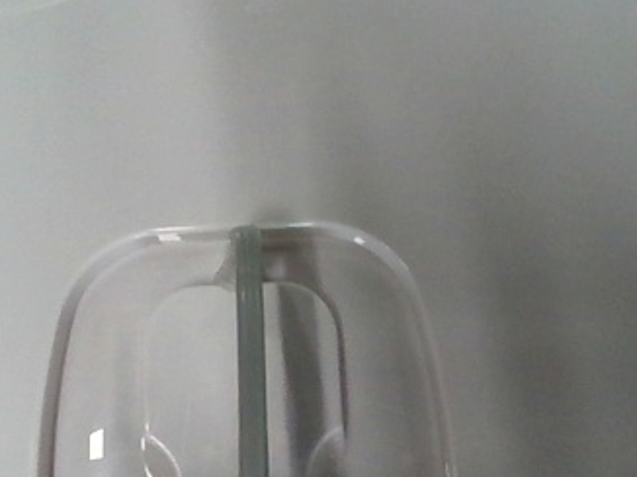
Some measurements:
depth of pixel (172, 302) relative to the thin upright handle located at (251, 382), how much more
0.054 m

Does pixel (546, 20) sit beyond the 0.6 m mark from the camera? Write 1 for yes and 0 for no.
0

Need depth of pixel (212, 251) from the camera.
0.241 m

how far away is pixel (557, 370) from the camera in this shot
0.236 m

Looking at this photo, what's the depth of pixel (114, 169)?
0.249 m

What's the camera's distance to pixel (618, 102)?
0.261 m

